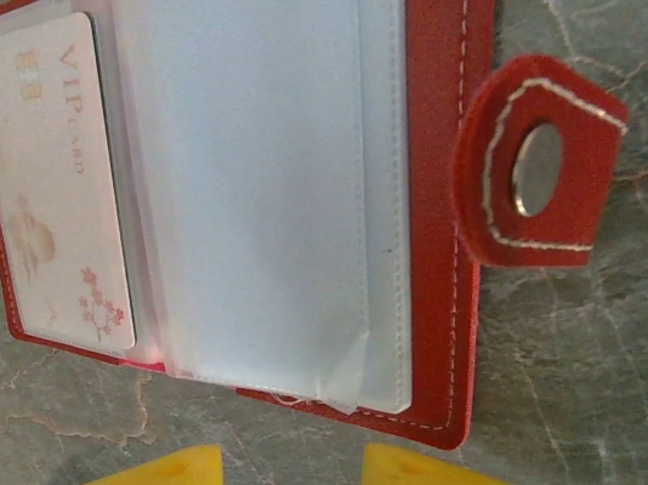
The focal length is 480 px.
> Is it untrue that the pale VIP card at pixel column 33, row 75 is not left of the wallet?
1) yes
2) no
1) yes
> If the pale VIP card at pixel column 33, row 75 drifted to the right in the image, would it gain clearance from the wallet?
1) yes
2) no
2) no
